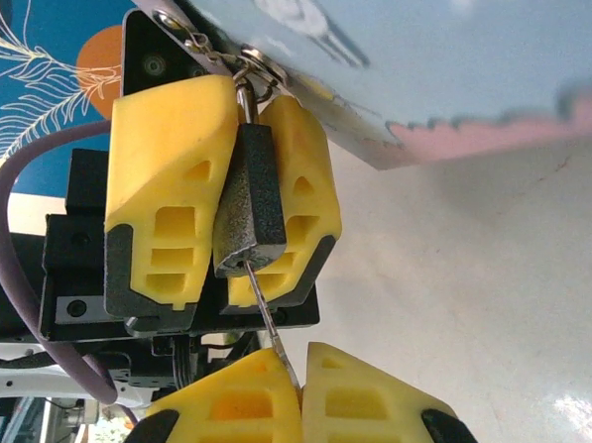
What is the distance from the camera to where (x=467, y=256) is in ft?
0.571

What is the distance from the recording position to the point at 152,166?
0.084 metres

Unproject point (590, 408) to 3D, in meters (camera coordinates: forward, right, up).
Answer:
(0.116, 0.089, -0.056)

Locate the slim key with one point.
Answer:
(265, 310)

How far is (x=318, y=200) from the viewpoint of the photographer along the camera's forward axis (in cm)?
9.8

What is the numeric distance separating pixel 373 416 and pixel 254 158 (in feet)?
0.189

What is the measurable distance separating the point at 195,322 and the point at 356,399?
0.079m

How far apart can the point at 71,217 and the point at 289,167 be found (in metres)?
0.092

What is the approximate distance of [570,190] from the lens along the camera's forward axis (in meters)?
0.129

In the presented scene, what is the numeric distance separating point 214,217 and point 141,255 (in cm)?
2.1

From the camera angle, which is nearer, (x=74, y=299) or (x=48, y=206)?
(x=74, y=299)

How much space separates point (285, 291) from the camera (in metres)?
0.125

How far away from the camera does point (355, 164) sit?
305 mm

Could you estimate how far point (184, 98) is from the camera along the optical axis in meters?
0.085

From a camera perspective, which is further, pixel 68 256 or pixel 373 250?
pixel 373 250

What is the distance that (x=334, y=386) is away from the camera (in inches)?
2.82

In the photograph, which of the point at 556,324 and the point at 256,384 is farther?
the point at 556,324

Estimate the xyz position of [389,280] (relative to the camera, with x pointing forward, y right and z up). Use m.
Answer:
(0.236, 0.057, -0.036)

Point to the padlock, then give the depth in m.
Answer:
(249, 201), 0.083 m
